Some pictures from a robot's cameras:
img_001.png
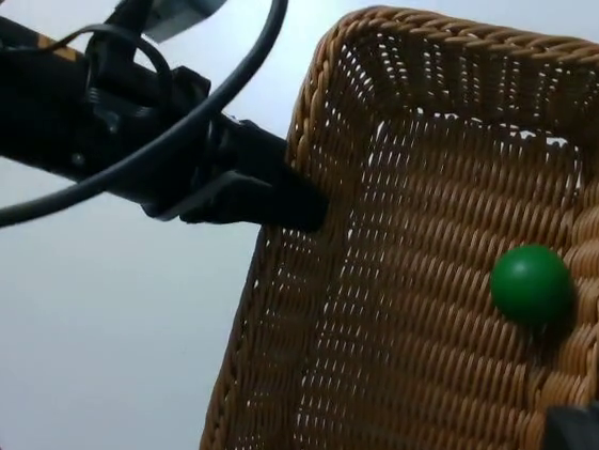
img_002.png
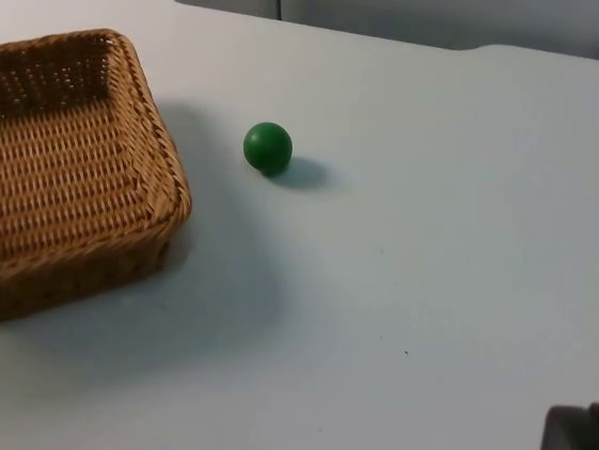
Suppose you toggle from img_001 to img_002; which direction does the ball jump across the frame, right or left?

left

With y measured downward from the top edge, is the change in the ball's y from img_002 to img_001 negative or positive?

positive

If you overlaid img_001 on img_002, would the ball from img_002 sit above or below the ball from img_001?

above

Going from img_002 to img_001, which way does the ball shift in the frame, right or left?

right

